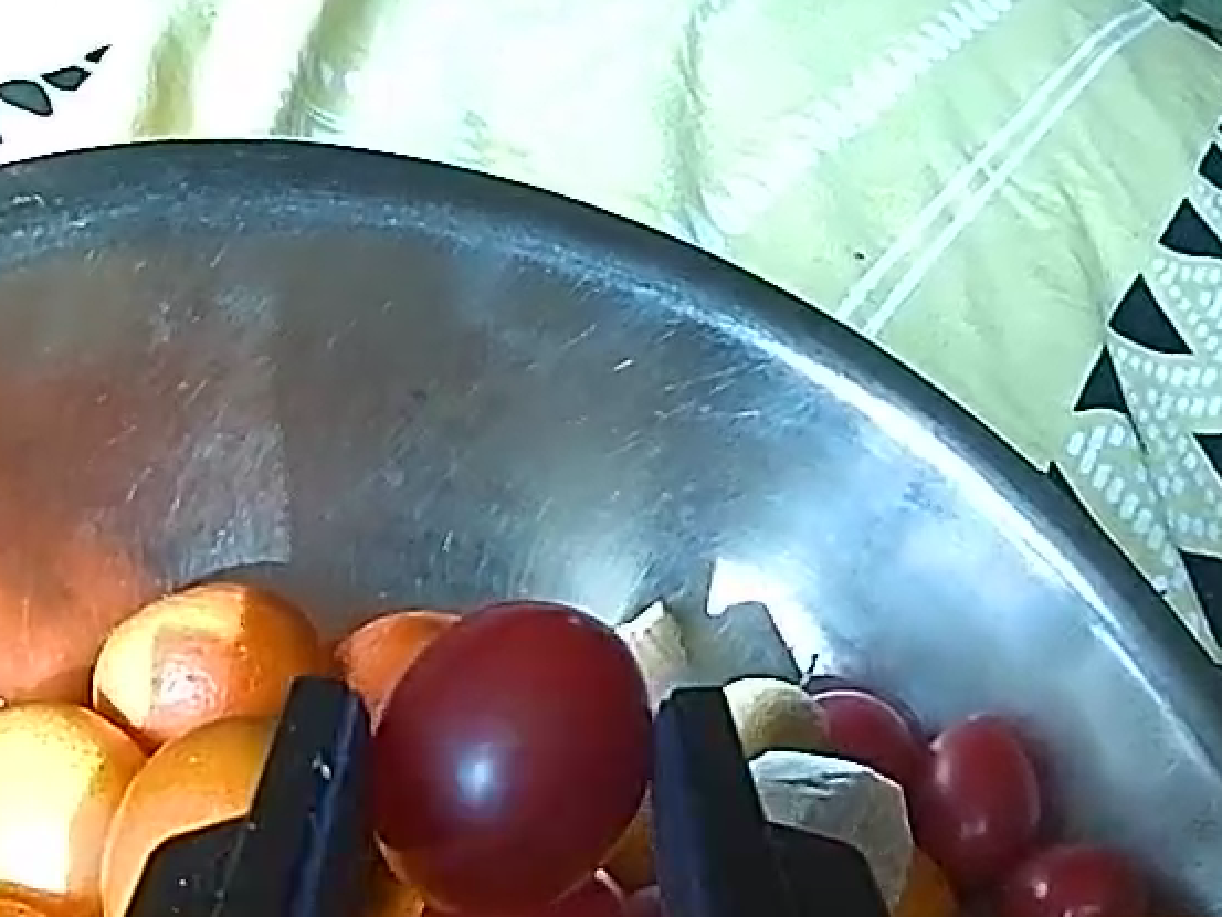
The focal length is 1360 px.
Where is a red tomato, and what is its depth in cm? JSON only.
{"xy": [509, 767], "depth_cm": 11.1}
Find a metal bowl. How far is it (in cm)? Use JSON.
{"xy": [32, 398], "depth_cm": 19.2}
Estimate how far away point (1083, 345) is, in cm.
41.0
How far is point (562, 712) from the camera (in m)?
0.112
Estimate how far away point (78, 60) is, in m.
0.342
